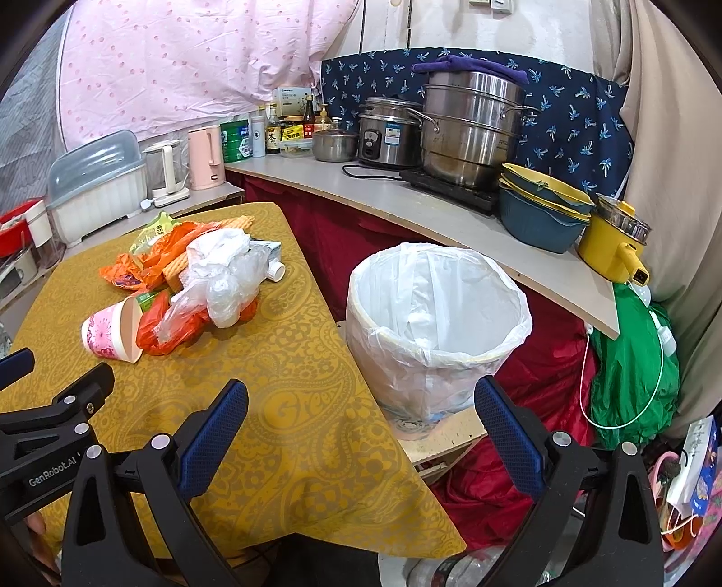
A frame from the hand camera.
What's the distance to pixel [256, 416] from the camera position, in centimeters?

23.0 centimeters

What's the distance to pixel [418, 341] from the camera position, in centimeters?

55.7 centimeters

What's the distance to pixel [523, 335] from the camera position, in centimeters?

30.5 centimeters

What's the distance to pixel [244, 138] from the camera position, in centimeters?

95.7 centimeters

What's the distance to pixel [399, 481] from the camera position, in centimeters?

20.2 centimeters

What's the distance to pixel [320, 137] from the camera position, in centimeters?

90.6 centimeters

